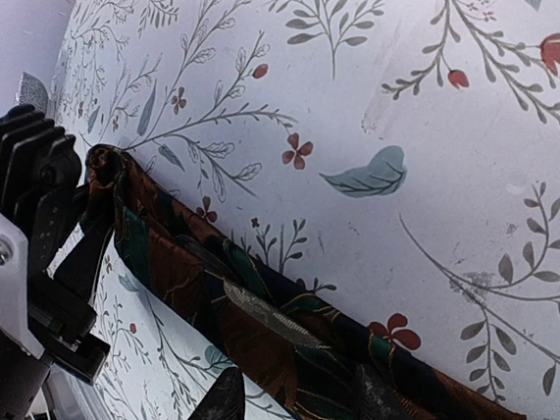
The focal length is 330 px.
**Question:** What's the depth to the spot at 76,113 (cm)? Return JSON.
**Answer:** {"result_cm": 29.3}

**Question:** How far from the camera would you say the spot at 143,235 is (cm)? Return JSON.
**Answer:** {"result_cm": 14.6}

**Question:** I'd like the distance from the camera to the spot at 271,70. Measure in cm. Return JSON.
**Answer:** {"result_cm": 12.0}

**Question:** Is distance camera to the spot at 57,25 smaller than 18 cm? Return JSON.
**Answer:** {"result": false}

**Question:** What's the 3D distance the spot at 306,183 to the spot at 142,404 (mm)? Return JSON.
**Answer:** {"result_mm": 216}

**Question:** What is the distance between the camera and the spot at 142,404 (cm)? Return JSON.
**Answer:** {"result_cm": 21.0}

